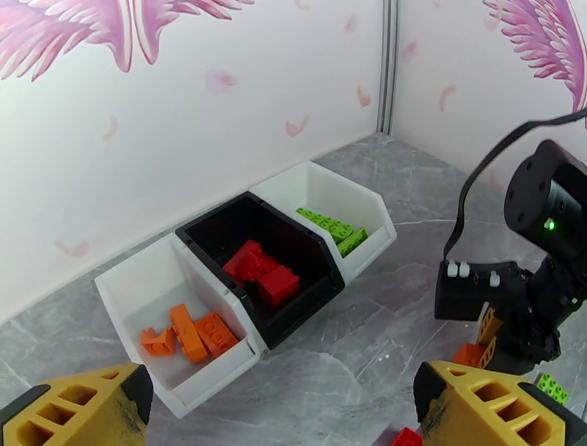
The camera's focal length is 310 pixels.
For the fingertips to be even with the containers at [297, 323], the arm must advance 18 cm.
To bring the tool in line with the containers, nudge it right.
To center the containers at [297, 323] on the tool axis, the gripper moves 1 cm to the right and 15 cm down.
